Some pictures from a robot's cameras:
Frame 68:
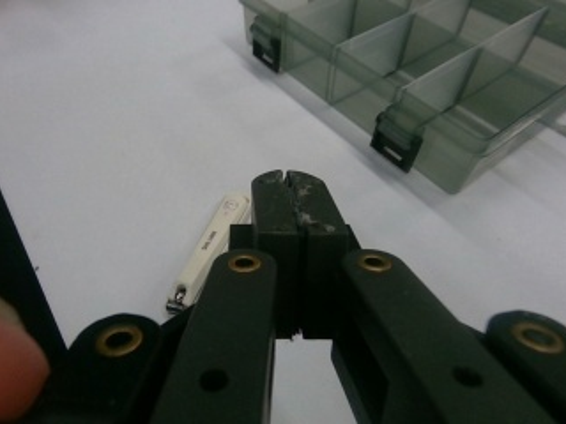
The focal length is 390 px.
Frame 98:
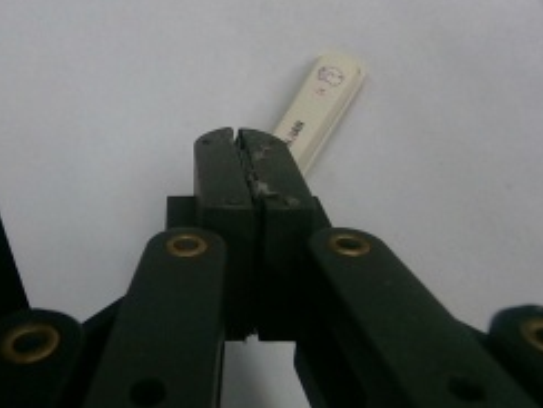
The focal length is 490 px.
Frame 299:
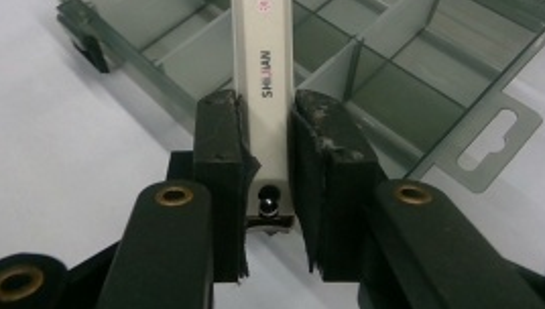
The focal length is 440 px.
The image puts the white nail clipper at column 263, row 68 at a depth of 10 centimeters.
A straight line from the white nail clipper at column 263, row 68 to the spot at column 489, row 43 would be 17 centimeters long.
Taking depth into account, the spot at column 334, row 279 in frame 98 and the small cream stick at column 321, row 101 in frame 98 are 8 centimeters apart.
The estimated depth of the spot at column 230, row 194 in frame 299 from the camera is 8 centimeters.
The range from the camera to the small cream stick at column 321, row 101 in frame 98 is 14 centimeters.
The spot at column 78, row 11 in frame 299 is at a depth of 19 centimeters.
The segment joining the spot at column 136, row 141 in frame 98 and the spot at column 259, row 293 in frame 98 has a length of 7 centimeters.
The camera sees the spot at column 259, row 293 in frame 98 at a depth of 8 centimeters.
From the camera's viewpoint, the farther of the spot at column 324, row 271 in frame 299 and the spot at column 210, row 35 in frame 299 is the spot at column 210, row 35 in frame 299.
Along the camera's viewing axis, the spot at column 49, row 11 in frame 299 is 24 centimeters out.
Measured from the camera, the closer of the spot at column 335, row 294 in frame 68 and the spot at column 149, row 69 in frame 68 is the spot at column 335, row 294 in frame 68.
